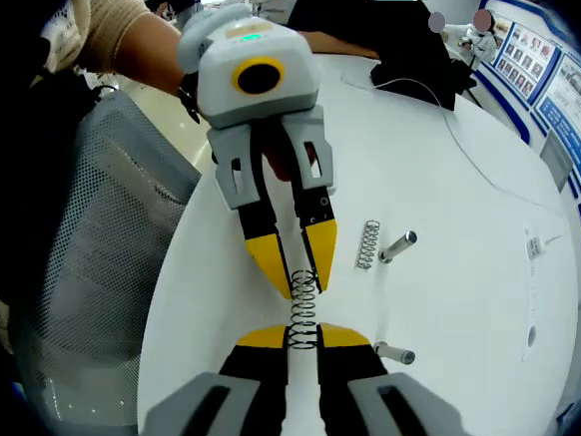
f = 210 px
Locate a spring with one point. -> (368, 244)
